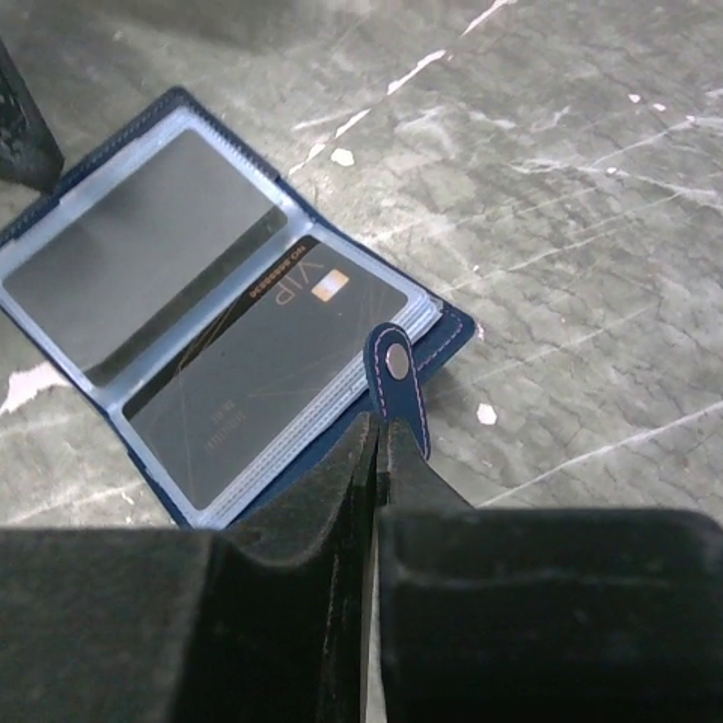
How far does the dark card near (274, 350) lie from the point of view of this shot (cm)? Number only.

19.2

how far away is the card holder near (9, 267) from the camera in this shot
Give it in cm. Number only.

20.7

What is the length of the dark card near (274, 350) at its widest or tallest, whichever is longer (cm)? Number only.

8.9

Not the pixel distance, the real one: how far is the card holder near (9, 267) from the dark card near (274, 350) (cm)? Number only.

10.3

